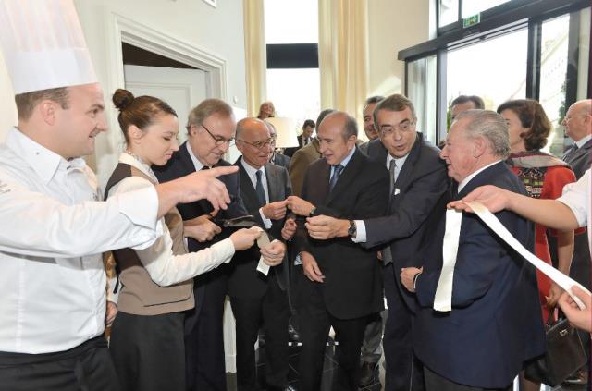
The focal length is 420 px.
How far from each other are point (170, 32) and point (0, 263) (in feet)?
8.73

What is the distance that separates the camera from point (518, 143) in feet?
8.48

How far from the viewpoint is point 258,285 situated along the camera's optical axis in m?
2.57

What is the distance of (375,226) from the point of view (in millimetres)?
2248

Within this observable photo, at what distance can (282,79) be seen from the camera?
7715 millimetres

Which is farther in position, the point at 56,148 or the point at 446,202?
the point at 446,202

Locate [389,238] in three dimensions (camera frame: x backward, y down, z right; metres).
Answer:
(-2.26, 0.24, 0.51)

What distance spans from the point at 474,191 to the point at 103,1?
2.39 m

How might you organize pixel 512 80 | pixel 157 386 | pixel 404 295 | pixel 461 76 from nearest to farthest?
pixel 157 386, pixel 404 295, pixel 512 80, pixel 461 76

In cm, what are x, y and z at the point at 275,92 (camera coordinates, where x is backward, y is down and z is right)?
(-771, -190, -39)

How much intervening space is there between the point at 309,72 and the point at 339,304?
20.3ft

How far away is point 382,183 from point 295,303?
91 cm

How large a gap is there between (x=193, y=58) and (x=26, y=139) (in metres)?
2.89

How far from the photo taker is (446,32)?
6.80 meters

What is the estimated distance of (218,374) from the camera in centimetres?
243

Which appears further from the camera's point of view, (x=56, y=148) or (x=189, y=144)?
(x=189, y=144)

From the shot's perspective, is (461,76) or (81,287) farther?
(461,76)

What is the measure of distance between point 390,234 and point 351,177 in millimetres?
399

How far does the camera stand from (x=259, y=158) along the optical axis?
2746mm

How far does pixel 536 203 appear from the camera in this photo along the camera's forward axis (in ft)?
4.86

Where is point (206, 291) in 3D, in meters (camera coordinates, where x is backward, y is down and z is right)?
(-2.36, 0.55, -0.51)

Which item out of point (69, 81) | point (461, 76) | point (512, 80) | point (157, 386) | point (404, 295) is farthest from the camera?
point (461, 76)

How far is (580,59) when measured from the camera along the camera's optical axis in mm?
4184
